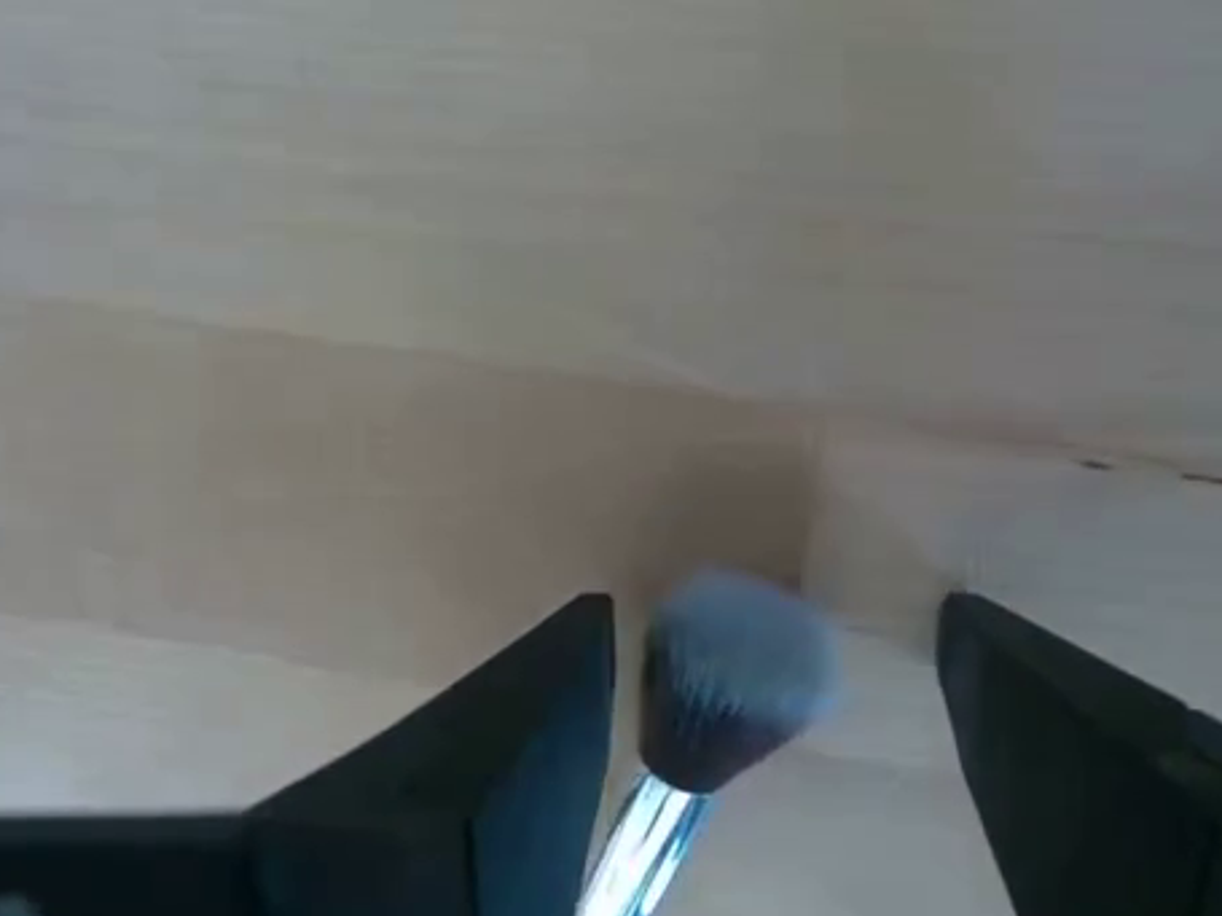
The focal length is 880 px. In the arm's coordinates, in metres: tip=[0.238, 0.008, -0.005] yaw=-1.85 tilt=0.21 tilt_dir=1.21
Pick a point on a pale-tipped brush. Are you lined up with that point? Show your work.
Pale-tipped brush: at (710, 705)
Spot straight below the gripper: (800, 635)
Offset right in the image ≈ -0.010 m
Offset up in the image ≈ -0.007 m
Image right, in the arm's axes = (cos(yaw), sin(yaw)) = (cos(-1.85), sin(-1.85)) = (-0.276, -0.961)
Image up, in the arm's axes = (-sin(yaw), cos(yaw)) = (0.961, -0.276)
Move = offset right * image right + offset up * image up = -0.010 * (-0.276, -0.961) + (-0.007) * (0.961, -0.276) = (-0.004, 0.012) m
Target = tip + move = (0.238, 0.008) + (-0.004, 0.012) = (0.234, 0.020) m
Distance to move = sqrt((-0.004)^2 + 0.012^2) = 0.013 m
Lined up (within 0.02 m)? 0.013 < 0.02, so yes
